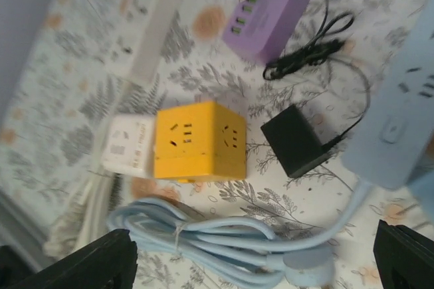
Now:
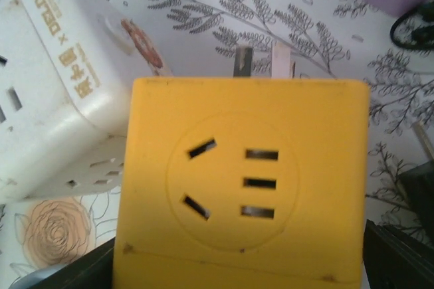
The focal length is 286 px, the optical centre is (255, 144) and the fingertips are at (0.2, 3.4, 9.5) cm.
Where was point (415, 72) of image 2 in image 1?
[275, 88]
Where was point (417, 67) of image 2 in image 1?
[276, 86]
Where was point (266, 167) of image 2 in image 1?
[189, 128]
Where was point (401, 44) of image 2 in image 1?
[267, 79]
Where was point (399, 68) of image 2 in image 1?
[269, 88]
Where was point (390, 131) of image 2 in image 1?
[267, 116]
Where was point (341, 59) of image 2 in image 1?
[247, 89]
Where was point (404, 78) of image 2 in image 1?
[271, 92]
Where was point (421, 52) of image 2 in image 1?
[276, 80]
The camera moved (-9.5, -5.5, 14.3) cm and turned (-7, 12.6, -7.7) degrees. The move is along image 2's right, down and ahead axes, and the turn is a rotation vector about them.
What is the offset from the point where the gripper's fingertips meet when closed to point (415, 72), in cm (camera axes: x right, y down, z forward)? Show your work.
Match in image 1: (275, 88)
Lens distortion: small
Without the rotation = (275, 88) rotated by (7, -12.6, 7.7) degrees = (222, 49)
Disparity in x = 222 − 415 = -193 px
Pixels from centre = 222 − 255 = -33 px
Depth = (focal length × move right − pixels from centre × move ahead) / disparity = (286 × (-9.5) − (-33) × 14.3) / (-193) = (-2717 − (-471.9)) / (-193) = -2245.1 / (-193) = 11.6 cm
Right of the camera = (x − centre x) × depth / focal length = (415 − 255) × 11.6 / 286 = 6.5 cm
Down from the camera = (y − centre y) × depth / focal length = (72 − 144) × 11.6 / 286 = -2.9 cm
From the fingertips = (right, down, depth) − fingertips = (6.5, -2.9, 11.6) − (0.2, 3.4, 9.5) = (6.3, -6.3, 2.1) cm
Between the fingers? no
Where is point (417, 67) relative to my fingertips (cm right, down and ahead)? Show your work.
Match in image 1: (276, 86)
Lens distortion: small
Without the rotation = (276, 86) rotated by (7, -12.6, 7.7) degrees = (223, 47)
Disparity in x = 223 − 417 = -194 px
Pixels from centre = 223 − 255 = -32 px
Depth = (focal length × move right − pixels from centre × move ahead) / disparity = (286 × (-9.5) − (-32) × 14.3) / (-194) = (-2717 − (-457.6)) / (-194) = -2259.4 / (-194) = 11.6 cm
Right of the camera = (x − centre x) × depth / focal length = (417 − 255) × 11.6 / 286 = 6.6 cm
Down from the camera = (y − centre y) × depth / focal length = (67 − 144) × 11.6 / 286 = -3.1 cm
From the fingertips = (right, down, depth) − fingertips = (6.6, -3.1, 11.6) − (0.2, 3.4, 9.5) = (6.4, -6.5, 2.1) cm
Between the fingers? no
